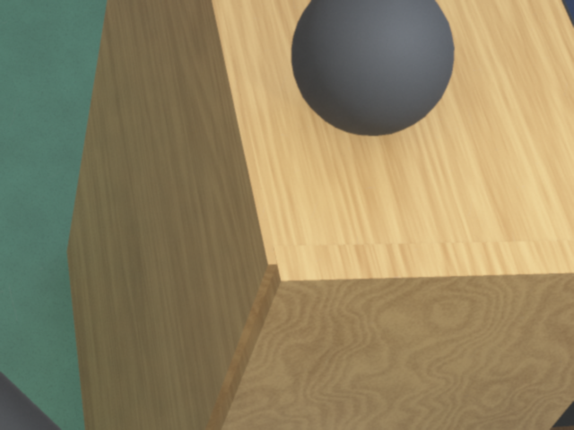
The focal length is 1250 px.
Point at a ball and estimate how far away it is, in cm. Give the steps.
Pixel: (372, 62)
Edges: (292, 68), (452, 68)
Span in the image = 452 − 292 = 160 px
True span ≈ 6.4 cm
Distance = focal length × true span / span in the image = 1250 × 6.4 / 160 = 50.0 cm
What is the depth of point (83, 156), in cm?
96.1
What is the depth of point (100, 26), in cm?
124.1
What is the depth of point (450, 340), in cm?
53.7
